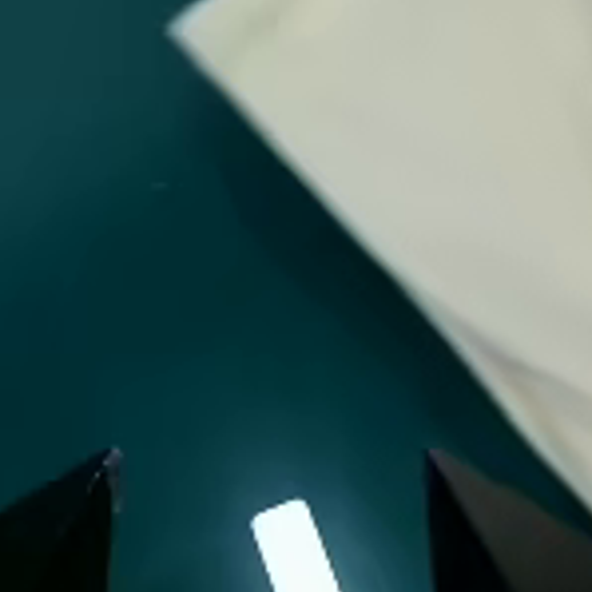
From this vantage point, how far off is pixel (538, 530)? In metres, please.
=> about 0.135 metres
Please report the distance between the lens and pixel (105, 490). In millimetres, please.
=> about 148 millimetres
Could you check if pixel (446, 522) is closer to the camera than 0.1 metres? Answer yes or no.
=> no
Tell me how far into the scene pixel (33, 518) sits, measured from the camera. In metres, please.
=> about 0.129 metres
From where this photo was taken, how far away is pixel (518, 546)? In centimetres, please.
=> about 13.1 centimetres
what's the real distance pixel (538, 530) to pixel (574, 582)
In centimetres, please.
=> about 1.6 centimetres
